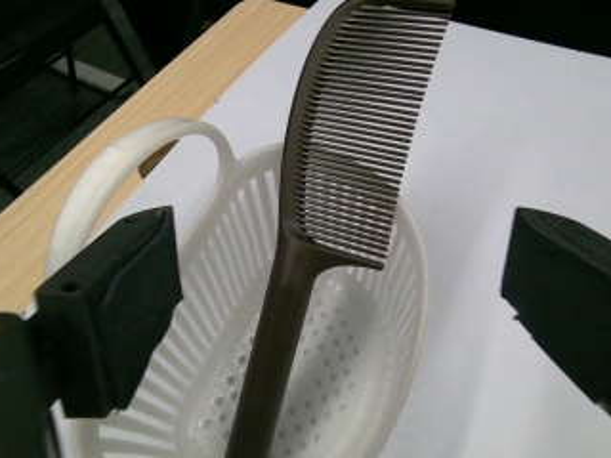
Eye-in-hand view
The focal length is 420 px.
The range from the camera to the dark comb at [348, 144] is 10.5 cm.
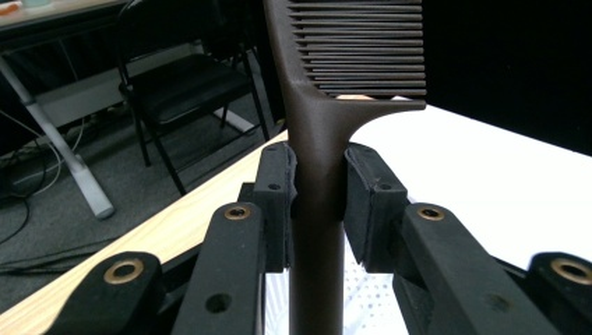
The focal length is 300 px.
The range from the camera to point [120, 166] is 146.2 cm.
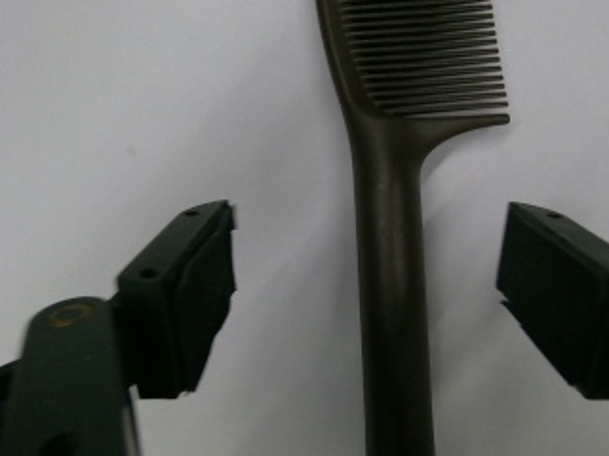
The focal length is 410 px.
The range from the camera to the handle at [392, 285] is 9.8 cm.
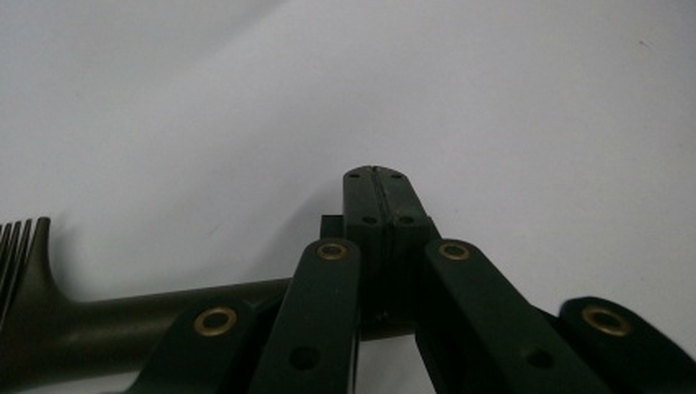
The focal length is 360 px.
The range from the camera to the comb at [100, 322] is 7.9 cm.
